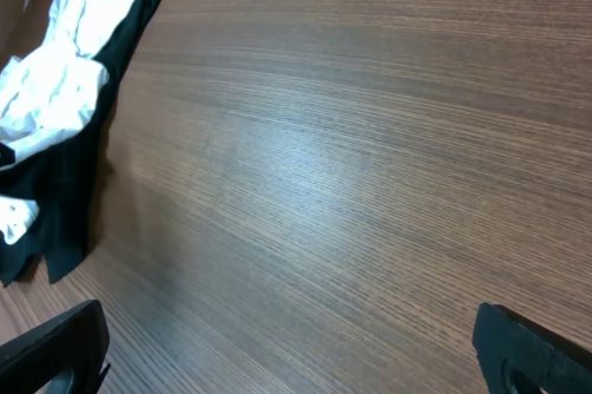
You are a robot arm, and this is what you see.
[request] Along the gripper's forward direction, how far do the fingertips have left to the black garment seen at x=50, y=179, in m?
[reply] about 0.315 m
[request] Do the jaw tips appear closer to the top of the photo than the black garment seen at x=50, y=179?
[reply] no
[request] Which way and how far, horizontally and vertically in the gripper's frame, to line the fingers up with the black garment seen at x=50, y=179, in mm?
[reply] left: 283 mm / down: 105 mm
